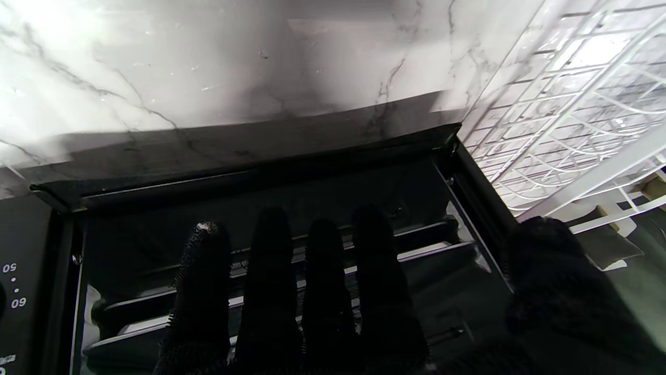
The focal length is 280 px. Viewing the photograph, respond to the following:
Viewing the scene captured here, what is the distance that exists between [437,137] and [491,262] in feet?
0.295

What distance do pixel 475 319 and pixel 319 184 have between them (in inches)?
5.98

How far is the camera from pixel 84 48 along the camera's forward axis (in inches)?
4.74

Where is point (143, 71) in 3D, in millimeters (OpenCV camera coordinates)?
(-88, -58, 136)

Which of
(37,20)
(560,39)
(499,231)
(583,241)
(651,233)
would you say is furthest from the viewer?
(651,233)

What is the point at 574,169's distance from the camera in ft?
1.550

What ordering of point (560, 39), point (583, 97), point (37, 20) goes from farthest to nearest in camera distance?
point (583, 97) → point (560, 39) → point (37, 20)

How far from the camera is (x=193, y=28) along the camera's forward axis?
12.8cm

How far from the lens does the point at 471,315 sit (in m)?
0.209

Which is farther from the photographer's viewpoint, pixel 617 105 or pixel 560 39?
pixel 617 105

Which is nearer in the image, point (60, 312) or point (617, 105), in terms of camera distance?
point (60, 312)

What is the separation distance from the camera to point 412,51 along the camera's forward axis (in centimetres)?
17.4

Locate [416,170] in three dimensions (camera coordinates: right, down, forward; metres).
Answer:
(0.068, -0.016, 0.214)

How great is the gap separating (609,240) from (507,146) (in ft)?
2.481

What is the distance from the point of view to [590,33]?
0.680ft

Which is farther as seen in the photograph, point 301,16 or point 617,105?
point 617,105

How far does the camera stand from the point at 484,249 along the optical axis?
0.611 ft

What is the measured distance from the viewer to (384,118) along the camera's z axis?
0.719 feet

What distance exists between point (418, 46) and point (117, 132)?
0.599 ft

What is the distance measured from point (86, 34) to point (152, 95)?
36 millimetres

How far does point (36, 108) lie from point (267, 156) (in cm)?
12.5

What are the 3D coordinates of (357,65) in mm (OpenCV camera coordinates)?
(19, -76, 171)

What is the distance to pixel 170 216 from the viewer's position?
0.170 metres
